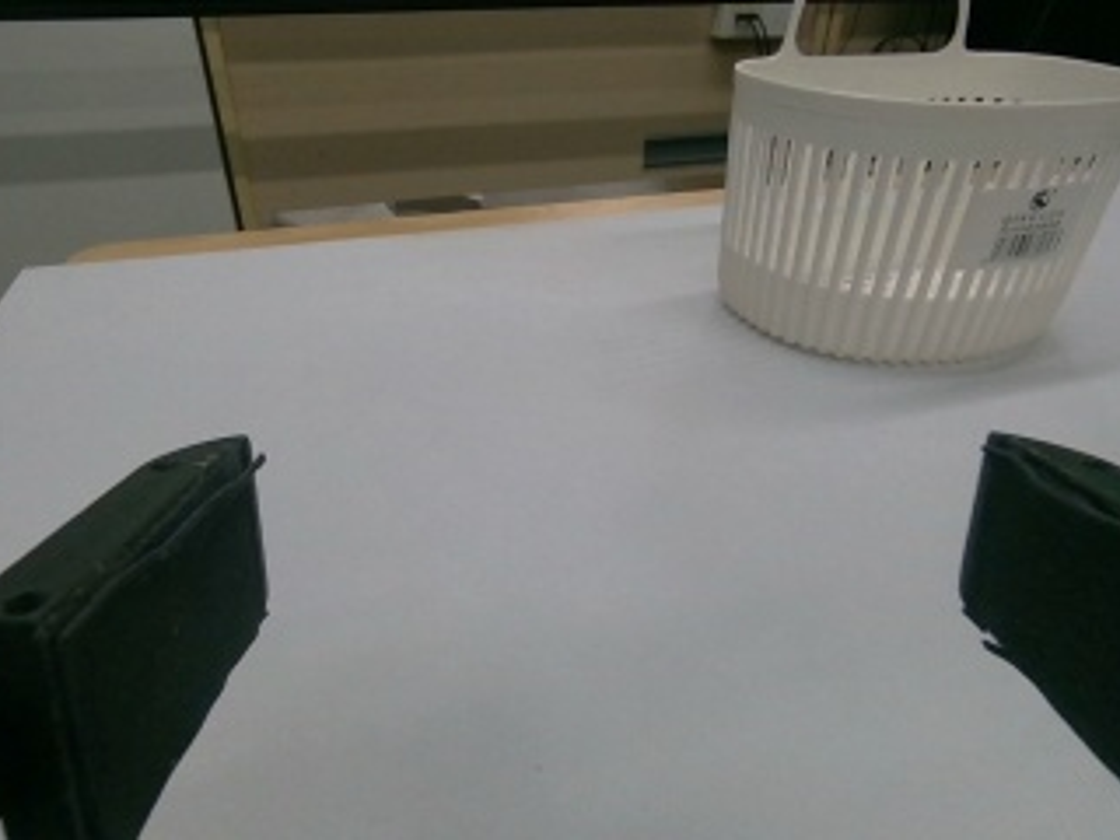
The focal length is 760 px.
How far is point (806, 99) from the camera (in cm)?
26.5
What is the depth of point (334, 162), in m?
1.400
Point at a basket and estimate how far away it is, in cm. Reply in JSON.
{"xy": [929, 166], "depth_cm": 25.8}
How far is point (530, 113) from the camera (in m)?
1.451
